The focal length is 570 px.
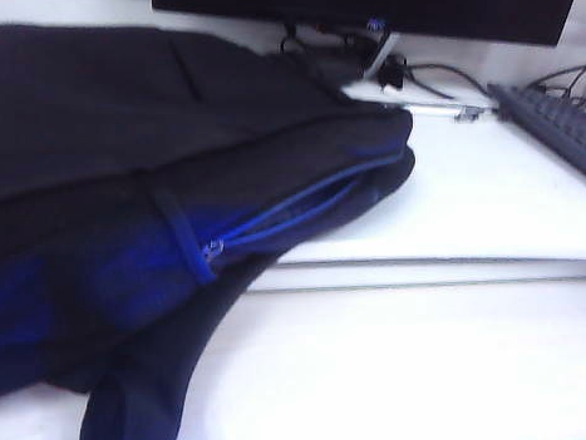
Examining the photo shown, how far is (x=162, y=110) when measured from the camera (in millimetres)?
394

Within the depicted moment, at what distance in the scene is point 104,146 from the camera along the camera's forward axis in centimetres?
34.3

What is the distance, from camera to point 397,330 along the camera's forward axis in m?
0.45

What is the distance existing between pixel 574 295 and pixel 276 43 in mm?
478

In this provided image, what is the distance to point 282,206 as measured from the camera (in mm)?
344

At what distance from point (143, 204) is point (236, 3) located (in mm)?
428

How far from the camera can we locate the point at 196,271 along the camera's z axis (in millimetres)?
333

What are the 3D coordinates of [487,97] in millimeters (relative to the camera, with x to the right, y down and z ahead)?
(277, -175, 839)

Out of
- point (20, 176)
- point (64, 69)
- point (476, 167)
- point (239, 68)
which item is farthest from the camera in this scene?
point (476, 167)

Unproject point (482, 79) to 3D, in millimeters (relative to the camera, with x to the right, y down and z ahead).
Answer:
(294, -218, 917)

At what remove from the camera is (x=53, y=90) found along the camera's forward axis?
0.37 m

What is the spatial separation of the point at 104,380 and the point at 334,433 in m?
0.14

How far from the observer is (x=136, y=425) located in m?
0.26

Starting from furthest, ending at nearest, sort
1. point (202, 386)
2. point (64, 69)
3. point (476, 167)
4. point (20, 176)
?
point (476, 167) > point (64, 69) > point (202, 386) > point (20, 176)

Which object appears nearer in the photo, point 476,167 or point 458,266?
point 458,266

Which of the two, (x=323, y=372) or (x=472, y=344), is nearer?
(x=323, y=372)

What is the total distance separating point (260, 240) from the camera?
0.36 m

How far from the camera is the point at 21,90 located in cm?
36.3

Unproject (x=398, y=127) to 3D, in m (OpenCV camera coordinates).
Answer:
(0.078, -0.069, 0.433)

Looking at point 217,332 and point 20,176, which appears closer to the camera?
point 20,176

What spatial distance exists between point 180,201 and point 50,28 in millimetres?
223

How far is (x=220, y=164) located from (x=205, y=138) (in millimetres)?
27

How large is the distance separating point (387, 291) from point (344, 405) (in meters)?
0.14
